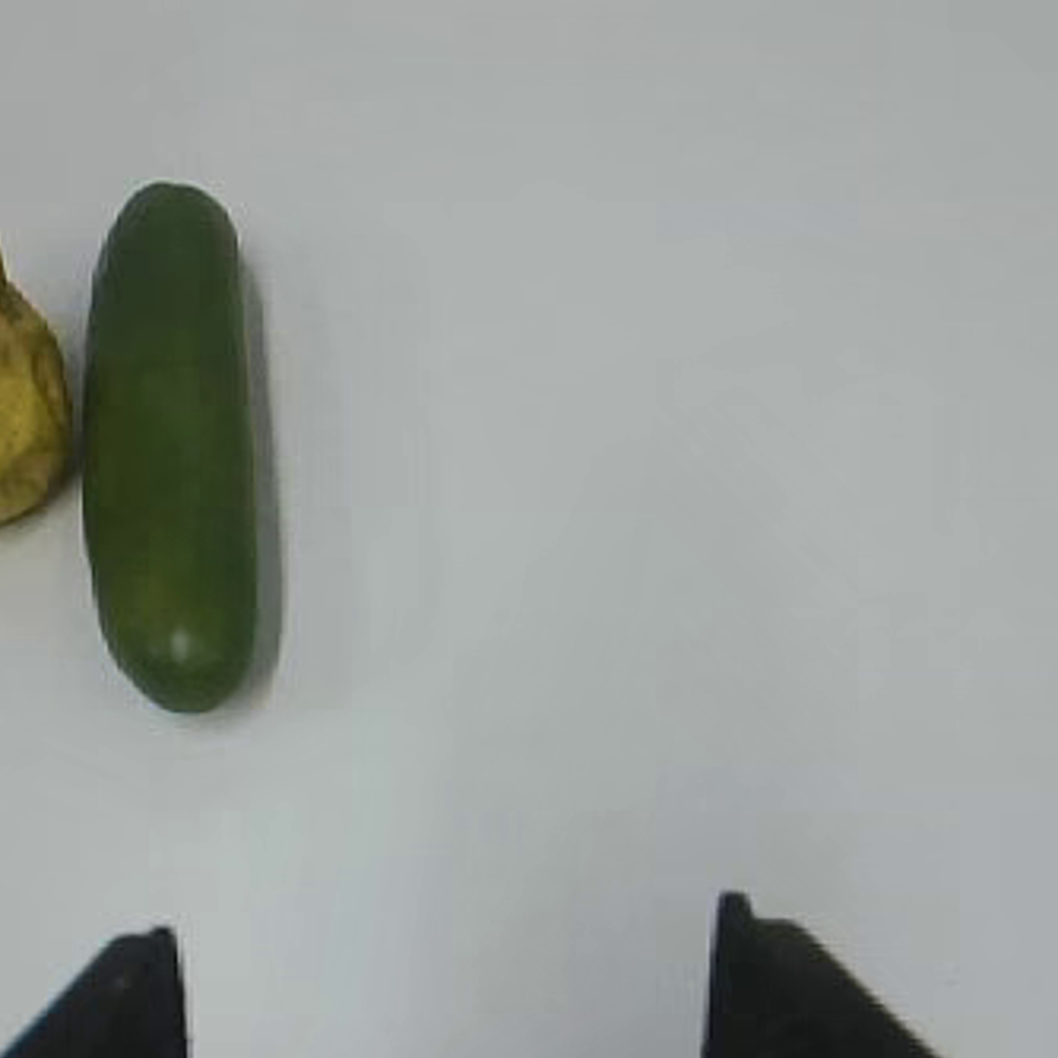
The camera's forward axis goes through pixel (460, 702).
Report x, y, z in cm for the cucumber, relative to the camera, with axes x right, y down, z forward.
(-7.3, -6.3, 39.0)
